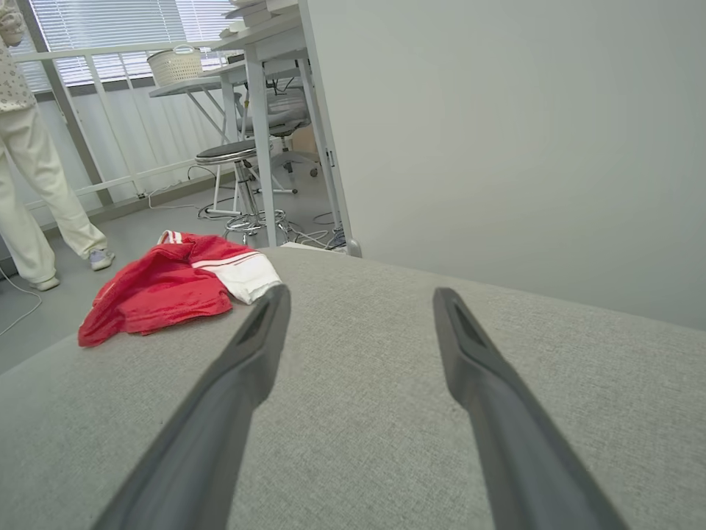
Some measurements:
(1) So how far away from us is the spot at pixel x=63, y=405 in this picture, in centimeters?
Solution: It's 33.1cm away.
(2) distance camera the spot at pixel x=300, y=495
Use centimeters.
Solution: The camera is 20.9cm from the spot at pixel x=300, y=495.
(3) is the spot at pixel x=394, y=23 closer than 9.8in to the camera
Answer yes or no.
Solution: no
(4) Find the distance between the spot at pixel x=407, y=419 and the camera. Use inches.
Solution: I'd estimate 9.5in.
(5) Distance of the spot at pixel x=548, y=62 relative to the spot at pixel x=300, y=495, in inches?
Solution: They're about 21.1in apart.
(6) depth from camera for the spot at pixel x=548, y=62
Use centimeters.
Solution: Looks like 44.8cm.
